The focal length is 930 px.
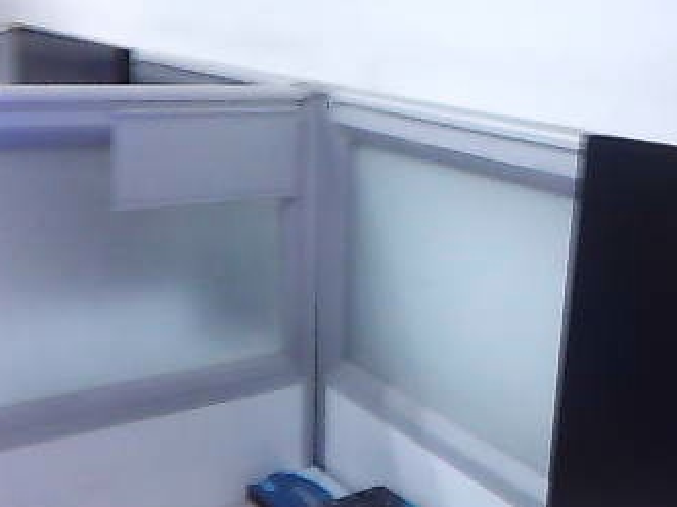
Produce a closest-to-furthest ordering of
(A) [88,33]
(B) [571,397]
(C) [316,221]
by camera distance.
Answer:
(B) [571,397], (C) [316,221], (A) [88,33]

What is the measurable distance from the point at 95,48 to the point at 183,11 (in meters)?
0.32

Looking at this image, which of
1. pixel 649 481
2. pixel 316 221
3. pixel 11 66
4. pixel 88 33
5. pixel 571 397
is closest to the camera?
pixel 649 481

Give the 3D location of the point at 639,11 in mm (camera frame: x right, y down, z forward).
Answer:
(214, -174, 653)

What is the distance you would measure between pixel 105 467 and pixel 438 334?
1.131 feet

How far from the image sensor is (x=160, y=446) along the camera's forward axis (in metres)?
0.94

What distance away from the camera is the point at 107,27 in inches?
64.12

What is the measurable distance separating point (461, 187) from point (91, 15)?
3.581ft

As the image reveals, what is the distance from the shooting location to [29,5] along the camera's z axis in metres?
2.00

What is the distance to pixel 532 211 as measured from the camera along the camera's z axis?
2.387ft

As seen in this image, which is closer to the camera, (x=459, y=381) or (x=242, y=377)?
(x=459, y=381)

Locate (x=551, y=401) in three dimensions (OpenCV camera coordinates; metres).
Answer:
(0.170, 0.119, 0.728)

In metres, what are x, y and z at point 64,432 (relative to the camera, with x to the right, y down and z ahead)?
(-0.250, 0.165, 0.888)

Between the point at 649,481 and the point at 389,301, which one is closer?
the point at 649,481

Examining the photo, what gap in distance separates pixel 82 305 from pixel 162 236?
0.316 feet

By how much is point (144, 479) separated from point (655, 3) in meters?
0.65

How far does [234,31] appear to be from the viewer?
122.6cm

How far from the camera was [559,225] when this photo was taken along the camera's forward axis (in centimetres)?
70.4

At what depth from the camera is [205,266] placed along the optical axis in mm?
945

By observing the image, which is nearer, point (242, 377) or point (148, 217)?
point (148, 217)

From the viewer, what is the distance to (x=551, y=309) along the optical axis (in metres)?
0.72

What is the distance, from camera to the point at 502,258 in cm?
76.5

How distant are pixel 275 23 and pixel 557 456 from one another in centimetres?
71.8
